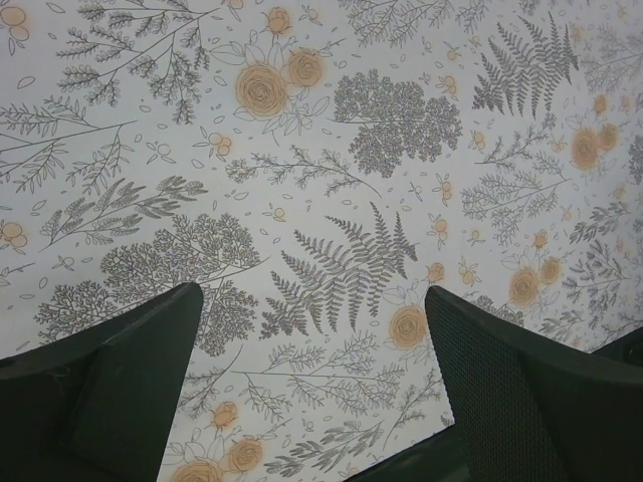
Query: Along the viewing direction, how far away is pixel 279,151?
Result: 30 centimeters
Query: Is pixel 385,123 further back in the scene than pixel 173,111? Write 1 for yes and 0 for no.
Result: 1
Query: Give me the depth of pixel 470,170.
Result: 37 centimeters
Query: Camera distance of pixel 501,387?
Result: 9 centimeters
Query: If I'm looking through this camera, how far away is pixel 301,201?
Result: 31 centimeters
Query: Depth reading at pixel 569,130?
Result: 42 centimeters
